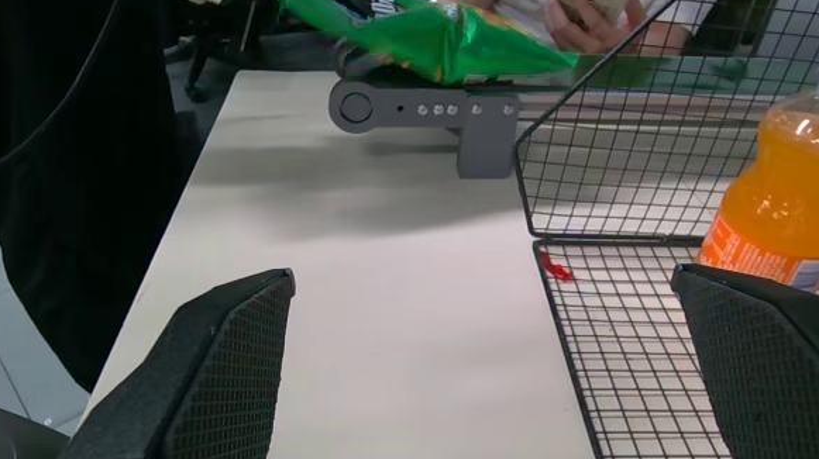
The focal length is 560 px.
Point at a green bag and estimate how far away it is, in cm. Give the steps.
Pixel: (451, 44)
Edges: (294, 13), (573, 67)
Size in the image = sqrt((573 - 294)**2 + (67 - 13)**2) = 284 px
Actual size ~ 19.9 cm
Distance from the camera = focal length * actual size / size in the image = 560 * 19.9 / 284 = 39.2 cm
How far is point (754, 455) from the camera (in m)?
0.078
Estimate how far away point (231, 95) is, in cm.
54.3
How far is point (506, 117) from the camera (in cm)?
41.5
